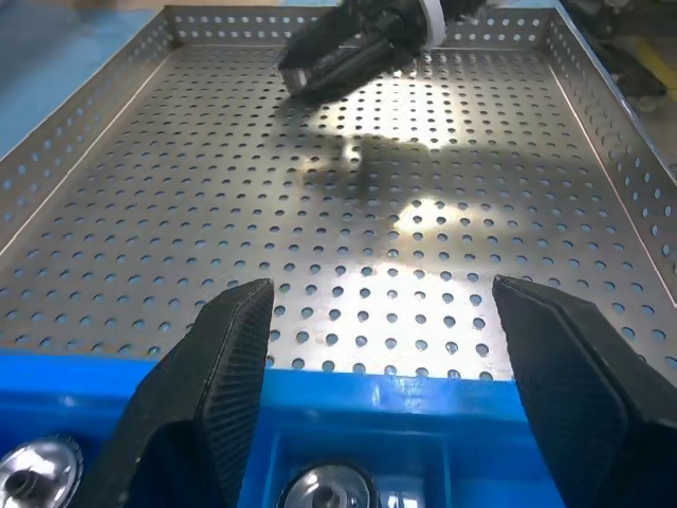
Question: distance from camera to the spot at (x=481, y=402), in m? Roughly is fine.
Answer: 0.13

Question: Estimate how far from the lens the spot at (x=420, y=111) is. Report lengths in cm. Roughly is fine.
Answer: 35

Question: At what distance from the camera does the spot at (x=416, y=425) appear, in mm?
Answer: 131

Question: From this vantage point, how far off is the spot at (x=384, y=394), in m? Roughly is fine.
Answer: 0.13

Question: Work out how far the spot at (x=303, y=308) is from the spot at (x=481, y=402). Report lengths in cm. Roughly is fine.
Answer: 12

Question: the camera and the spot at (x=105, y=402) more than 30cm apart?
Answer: no

